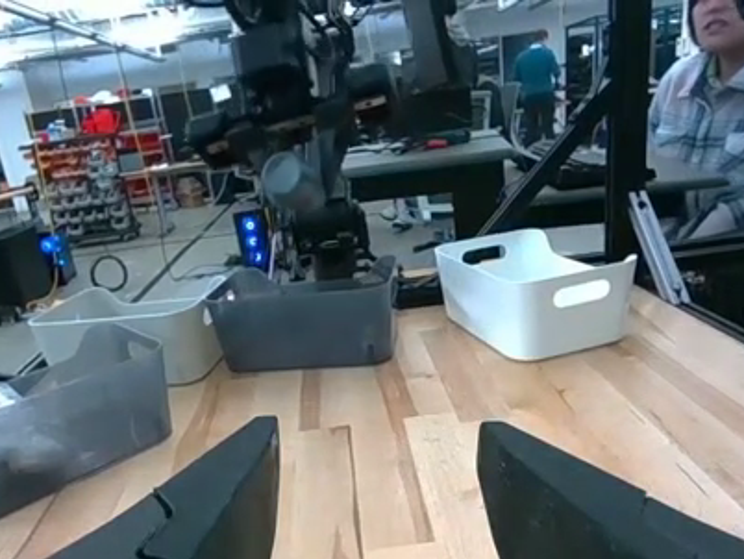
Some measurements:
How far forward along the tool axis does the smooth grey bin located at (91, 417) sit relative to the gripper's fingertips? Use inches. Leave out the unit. 10.3
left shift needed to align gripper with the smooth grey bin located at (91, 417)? yes
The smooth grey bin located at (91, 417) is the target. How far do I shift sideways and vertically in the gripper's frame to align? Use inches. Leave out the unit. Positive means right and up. (-6.6, -5.1)
